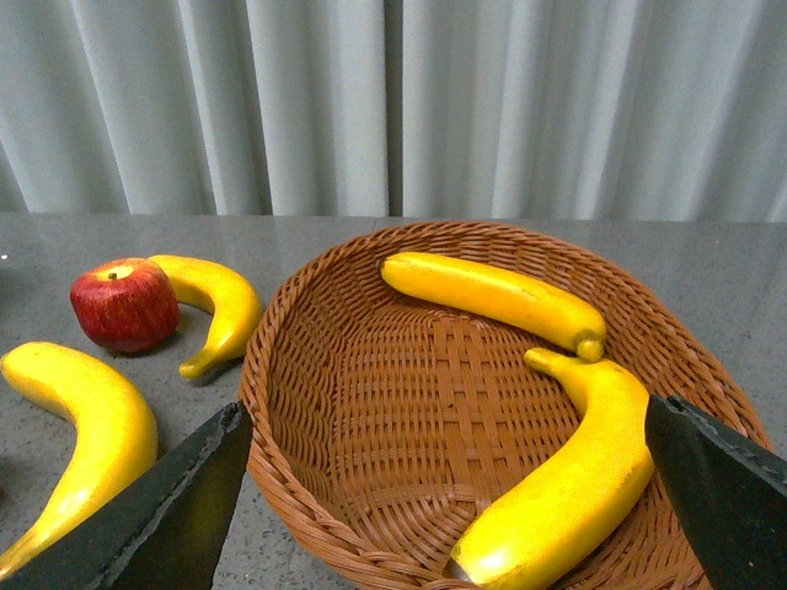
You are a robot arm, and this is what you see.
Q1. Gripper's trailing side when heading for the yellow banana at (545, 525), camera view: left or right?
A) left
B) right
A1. A

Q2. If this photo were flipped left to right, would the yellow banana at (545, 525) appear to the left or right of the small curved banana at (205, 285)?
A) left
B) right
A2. A

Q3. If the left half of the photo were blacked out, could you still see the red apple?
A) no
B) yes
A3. A

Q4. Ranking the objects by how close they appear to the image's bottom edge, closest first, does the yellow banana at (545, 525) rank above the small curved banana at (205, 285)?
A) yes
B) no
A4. A

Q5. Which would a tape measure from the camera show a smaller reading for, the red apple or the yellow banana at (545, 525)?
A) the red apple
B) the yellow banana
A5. B

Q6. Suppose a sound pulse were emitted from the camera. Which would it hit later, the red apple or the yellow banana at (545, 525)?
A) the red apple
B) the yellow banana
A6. A

